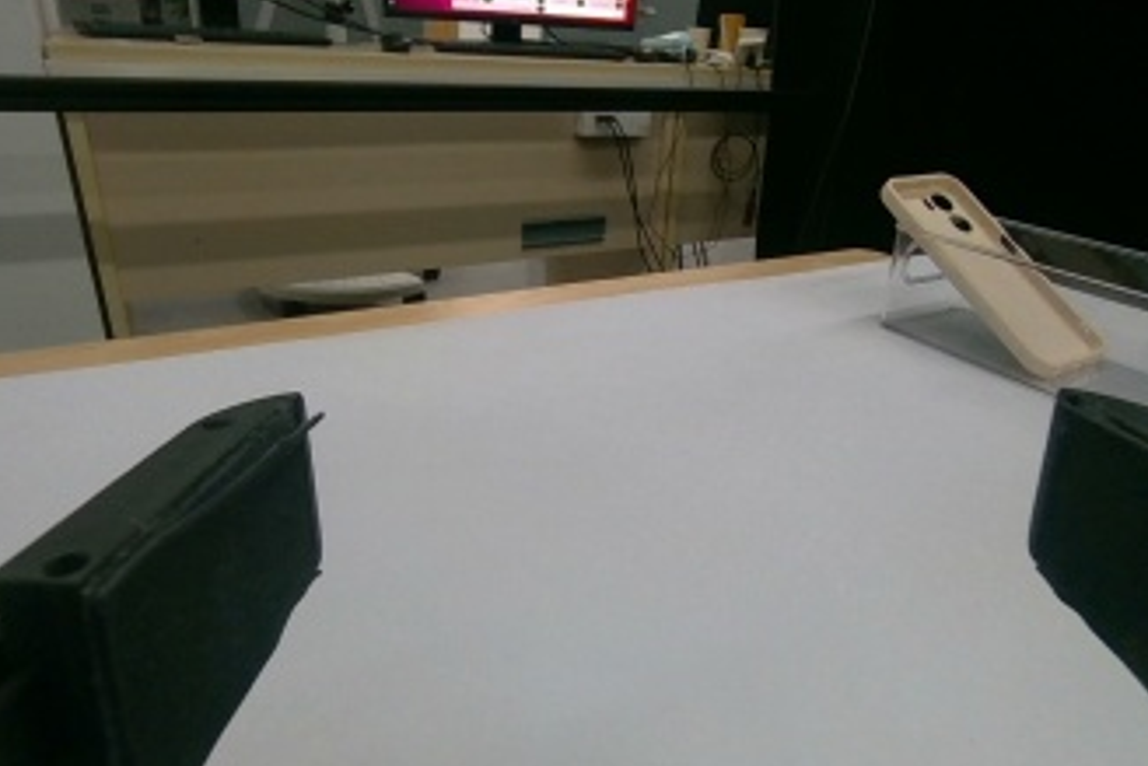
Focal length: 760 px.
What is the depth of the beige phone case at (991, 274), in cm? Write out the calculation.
Physical size ≈ 17.3 cm
Endpoints: (899, 176), (1081, 370)
Size in pixels = sqrt((1081 - 899)^2 + (370 - 176)^2) = 266 px
Depth = focal length * physical size / size in pixels = 760 * 17.3 / 266 = 49.4 cm
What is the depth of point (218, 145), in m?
1.312
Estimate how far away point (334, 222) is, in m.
1.463
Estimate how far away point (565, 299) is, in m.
0.622
